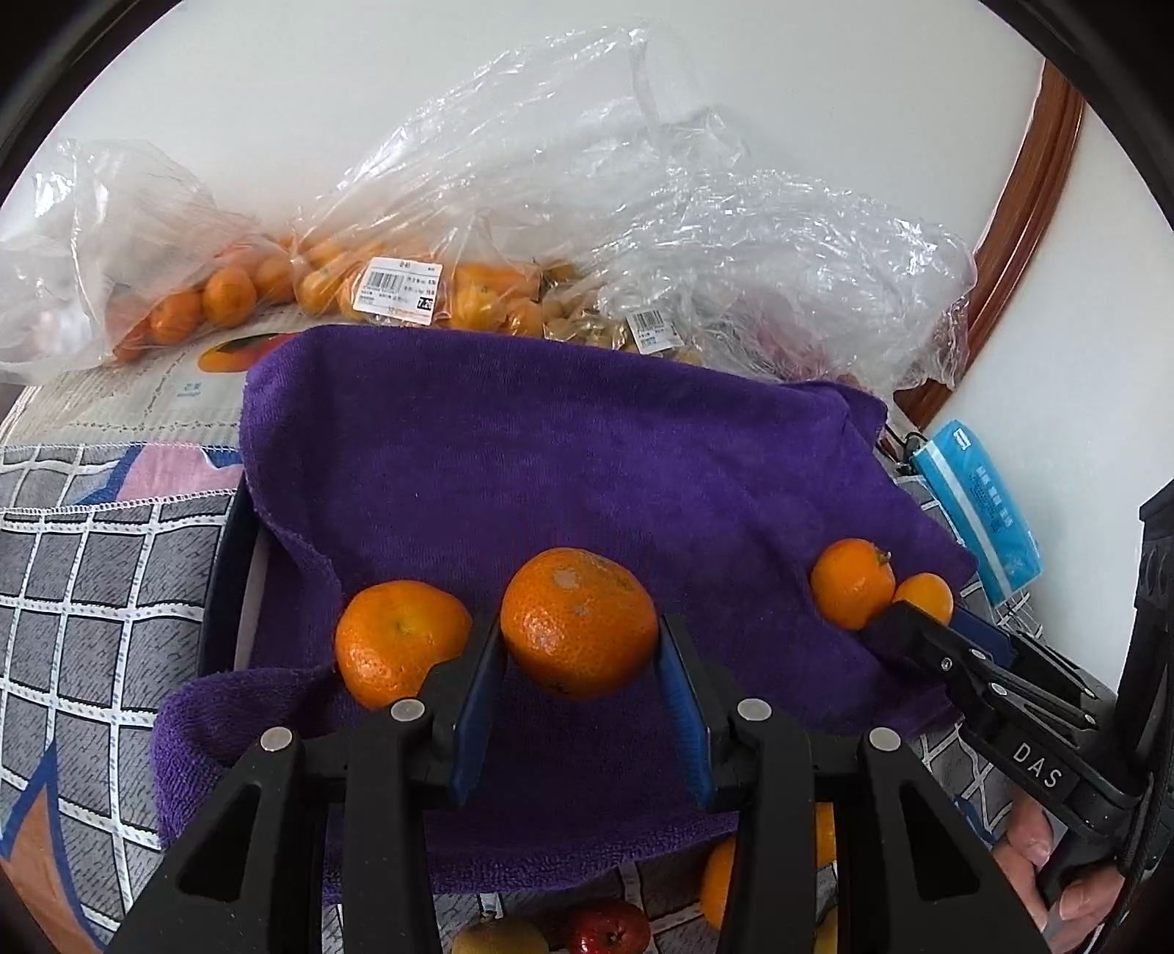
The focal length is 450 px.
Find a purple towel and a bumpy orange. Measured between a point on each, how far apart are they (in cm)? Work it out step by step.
Purple towel: pixel (417, 455), depth ≈ 18.1 cm
Bumpy orange: pixel (577, 617), depth ≈ 9.8 cm
Gap across the image ≈ 8.2 cm
Depth gap = 18.1 − 9.8 = 8.3 cm
Distance = √(gap across the image² + depth gap²) = √(8.2² + 8.3²) = 11.7 cm
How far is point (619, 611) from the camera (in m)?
0.101
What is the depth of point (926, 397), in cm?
48.9
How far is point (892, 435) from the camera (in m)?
0.344
